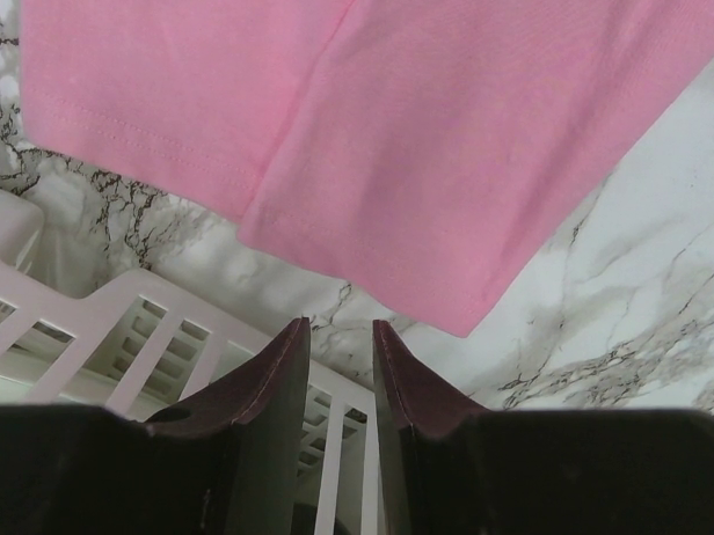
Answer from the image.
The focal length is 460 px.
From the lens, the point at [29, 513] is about 0.030 m away.
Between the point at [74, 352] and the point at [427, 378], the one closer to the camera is the point at [427, 378].
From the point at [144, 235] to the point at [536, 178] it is 0.182 m.
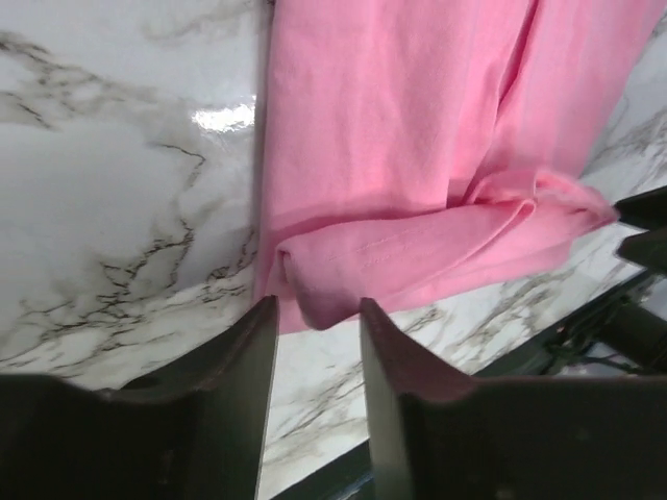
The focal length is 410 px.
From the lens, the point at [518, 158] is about 0.208 m away.
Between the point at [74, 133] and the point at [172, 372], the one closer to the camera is the point at [172, 372].
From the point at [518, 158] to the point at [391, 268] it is 0.097 m.
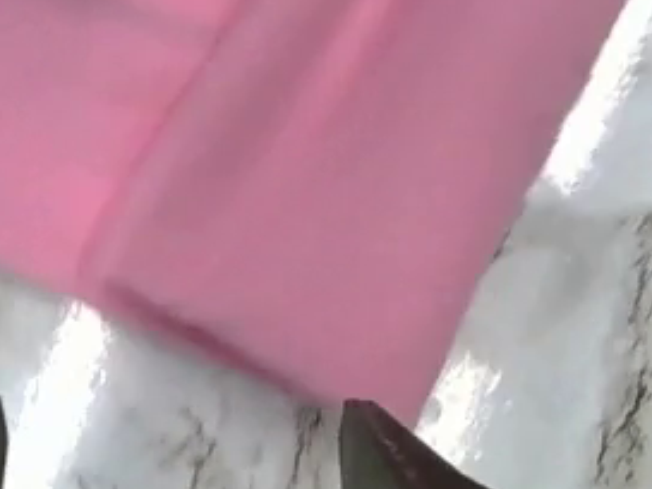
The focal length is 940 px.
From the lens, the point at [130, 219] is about 0.212 m away.
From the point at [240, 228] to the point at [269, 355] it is 0.029 m.
